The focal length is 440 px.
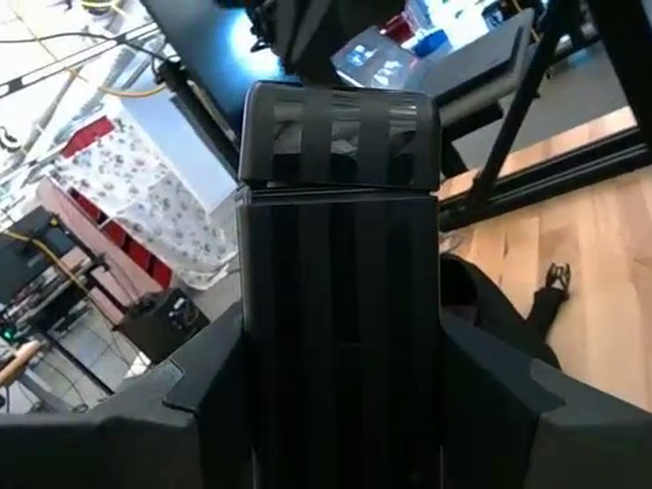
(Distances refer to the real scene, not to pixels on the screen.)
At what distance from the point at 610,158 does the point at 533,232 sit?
0.134 meters

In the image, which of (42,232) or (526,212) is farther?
(42,232)

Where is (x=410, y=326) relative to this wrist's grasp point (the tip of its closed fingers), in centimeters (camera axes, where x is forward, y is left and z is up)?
(-2.4, -1.3, 0.4)

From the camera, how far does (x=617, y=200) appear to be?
1.703ft

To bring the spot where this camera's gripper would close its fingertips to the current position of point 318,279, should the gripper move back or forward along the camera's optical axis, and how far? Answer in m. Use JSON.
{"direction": "back", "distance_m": 0.026}

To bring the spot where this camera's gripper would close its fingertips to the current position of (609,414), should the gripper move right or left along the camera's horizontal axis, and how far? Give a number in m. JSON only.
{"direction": "right", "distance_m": 0.033}

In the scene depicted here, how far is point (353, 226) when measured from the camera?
3.29 inches

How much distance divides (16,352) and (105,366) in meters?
1.044

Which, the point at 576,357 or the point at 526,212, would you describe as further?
the point at 526,212

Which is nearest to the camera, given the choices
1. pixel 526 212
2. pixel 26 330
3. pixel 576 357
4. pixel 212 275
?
pixel 576 357

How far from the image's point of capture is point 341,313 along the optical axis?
0.275ft

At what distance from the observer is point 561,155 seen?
0.622m

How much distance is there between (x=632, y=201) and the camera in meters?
0.505

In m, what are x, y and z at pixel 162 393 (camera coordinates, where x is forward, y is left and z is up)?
(0.061, 0.023, -0.021)

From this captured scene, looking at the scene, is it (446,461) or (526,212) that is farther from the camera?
(526,212)

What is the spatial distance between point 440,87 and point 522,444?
1.049 meters

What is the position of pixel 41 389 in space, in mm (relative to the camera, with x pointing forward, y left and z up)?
(2440, 1662, -844)

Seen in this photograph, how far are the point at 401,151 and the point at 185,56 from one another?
1056 millimetres

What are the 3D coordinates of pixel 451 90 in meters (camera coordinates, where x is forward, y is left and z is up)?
(0.952, -0.265, 0.328)

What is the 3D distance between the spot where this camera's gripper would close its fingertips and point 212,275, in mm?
4331

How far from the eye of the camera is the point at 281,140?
0.084 meters

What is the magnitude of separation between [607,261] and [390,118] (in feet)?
1.504

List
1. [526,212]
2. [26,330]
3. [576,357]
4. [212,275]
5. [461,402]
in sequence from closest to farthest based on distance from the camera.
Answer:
[461,402] → [576,357] → [526,212] → [26,330] → [212,275]

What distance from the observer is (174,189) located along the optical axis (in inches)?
166.98

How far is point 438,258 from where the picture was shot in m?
0.086

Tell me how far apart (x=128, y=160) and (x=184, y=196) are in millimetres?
609

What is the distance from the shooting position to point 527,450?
0.205ft
